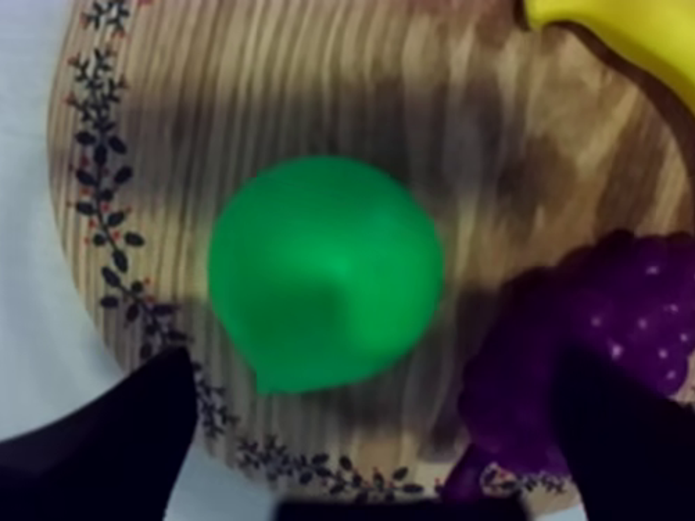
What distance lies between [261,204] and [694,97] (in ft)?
0.488

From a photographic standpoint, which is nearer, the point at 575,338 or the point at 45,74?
the point at 575,338

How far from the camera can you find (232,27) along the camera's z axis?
0.170 meters

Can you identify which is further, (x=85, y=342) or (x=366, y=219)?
(x=85, y=342)

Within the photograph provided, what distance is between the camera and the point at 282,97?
0.179 metres

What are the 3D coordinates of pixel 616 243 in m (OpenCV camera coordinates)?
(0.101, -0.007, 0.184)

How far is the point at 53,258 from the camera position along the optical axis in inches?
7.90

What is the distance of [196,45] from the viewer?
0.170m

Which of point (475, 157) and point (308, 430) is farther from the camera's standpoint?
point (308, 430)

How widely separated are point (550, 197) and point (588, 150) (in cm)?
2.4

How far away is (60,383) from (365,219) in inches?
6.91

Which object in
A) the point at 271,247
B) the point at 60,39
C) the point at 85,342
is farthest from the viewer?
the point at 85,342

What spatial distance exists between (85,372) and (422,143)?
0.174m

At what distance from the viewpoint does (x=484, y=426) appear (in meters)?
0.172

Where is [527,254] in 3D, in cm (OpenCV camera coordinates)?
(6.8, -0.2, 19.6)

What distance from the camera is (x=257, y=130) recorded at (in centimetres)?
18.3

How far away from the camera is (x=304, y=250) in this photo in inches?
5.28

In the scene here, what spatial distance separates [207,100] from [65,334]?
12.1 centimetres

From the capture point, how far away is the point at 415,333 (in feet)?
0.500

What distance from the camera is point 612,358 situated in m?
0.155

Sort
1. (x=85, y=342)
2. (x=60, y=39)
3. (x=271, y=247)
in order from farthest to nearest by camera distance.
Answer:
1. (x=85, y=342)
2. (x=60, y=39)
3. (x=271, y=247)

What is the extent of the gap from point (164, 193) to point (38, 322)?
93 millimetres

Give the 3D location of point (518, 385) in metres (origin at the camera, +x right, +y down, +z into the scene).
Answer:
(0.054, 0.040, 0.163)
